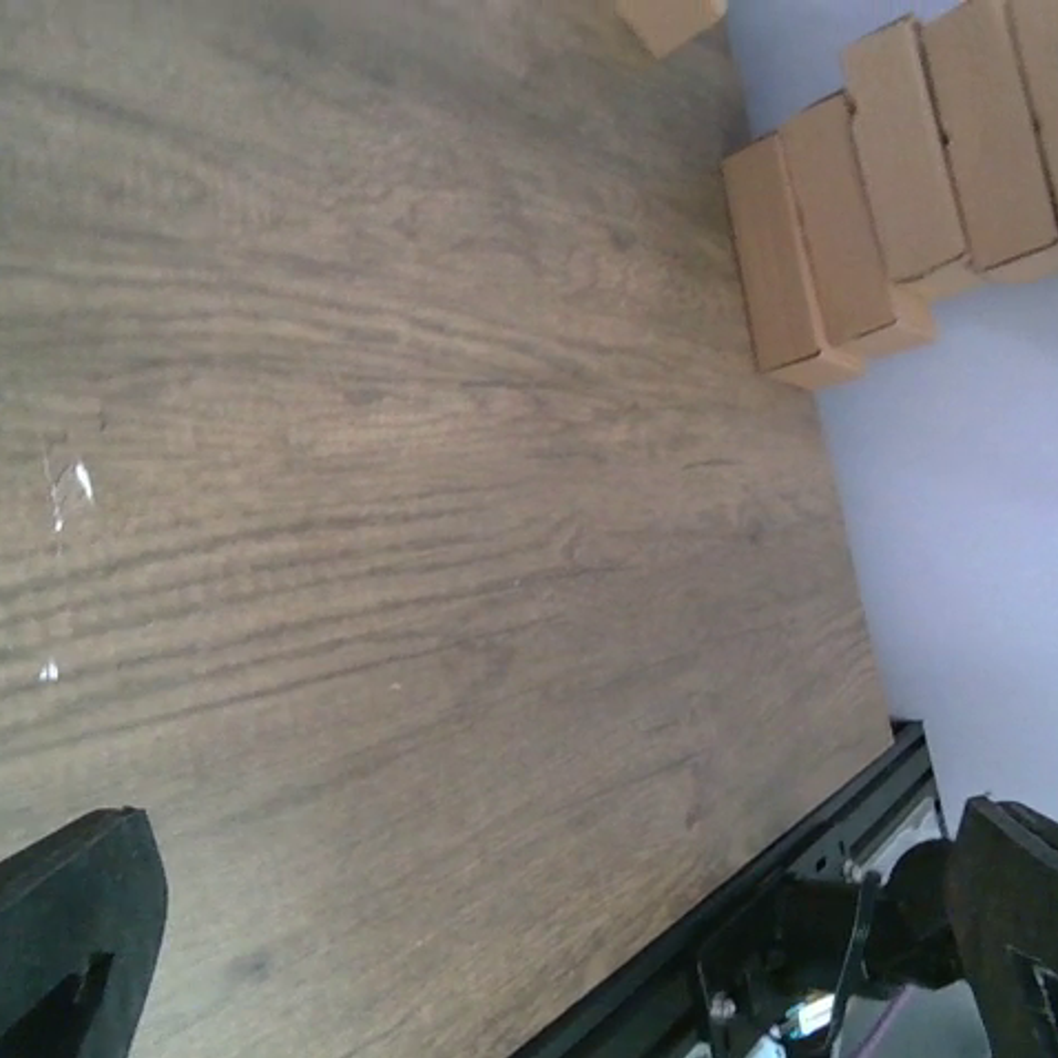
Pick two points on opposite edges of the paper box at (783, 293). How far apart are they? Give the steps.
True span ≈ 19.6 cm
Endpoints: (732, 155), (817, 385)
Span in the image = sqrt((817 - 732)^2 + (385 - 155)^2) = 245 px
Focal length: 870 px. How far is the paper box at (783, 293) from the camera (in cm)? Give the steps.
Distance = focal length * true span / span in the image = 870 * 19.6 / 245 = 69.6 cm
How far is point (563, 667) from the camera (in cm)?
44.3
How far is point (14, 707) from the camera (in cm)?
25.8
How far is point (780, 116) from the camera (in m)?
0.77
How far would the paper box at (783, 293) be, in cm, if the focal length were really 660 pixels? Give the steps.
Distance = focal length * true span / span in the image = 660 * 19.6 / 245 = 52.8 cm
